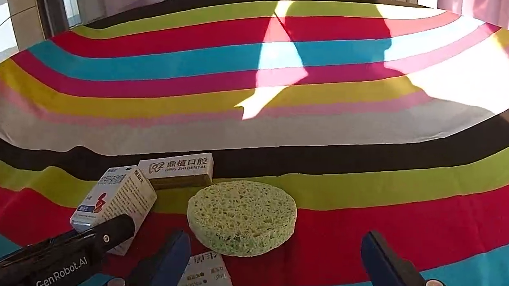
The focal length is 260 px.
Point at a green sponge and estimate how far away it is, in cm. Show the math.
Pixel: (242, 218)
Edge pixels: (187, 218), (295, 218)
Size in the image = 295 − 187 = 108 px
True size ≈ 7.2 cm
Distance from the camera = focal length × true size ÷ size in the image = 260 × 7.2 ÷ 108 = 17.3 cm
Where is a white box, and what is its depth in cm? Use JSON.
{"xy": [123, 189], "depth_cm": 17.2}
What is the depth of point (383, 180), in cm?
22.7
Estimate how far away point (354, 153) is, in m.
0.26
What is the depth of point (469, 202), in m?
0.20
